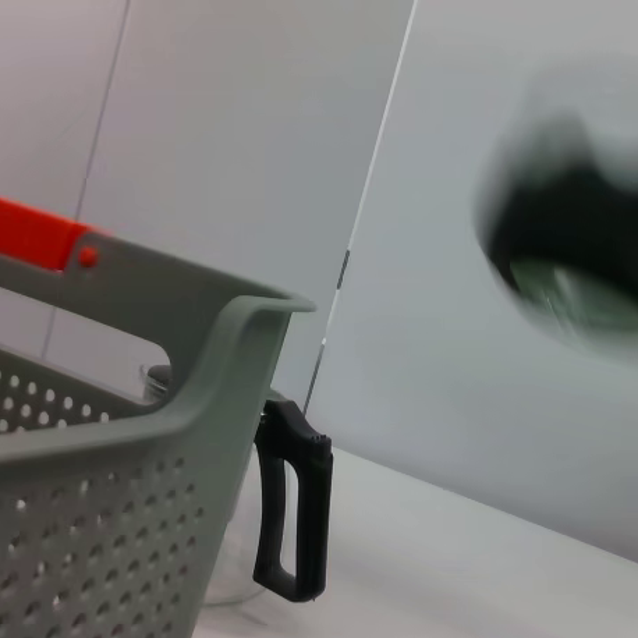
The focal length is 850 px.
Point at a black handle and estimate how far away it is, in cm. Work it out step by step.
Position in the image: (286, 438)
Opposite edges: (292, 601), (294, 403)
Span in pixels = √((294 − 292)² + (601 − 403)²) = 198 px
Actual span ≈ 10.9 cm
Distance from the camera = focal length × actual span ÷ span in pixels = 850 × 10.9 ÷ 198 = 46.8 cm
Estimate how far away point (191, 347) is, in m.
0.347
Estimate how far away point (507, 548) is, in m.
0.726
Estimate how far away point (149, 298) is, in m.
0.355
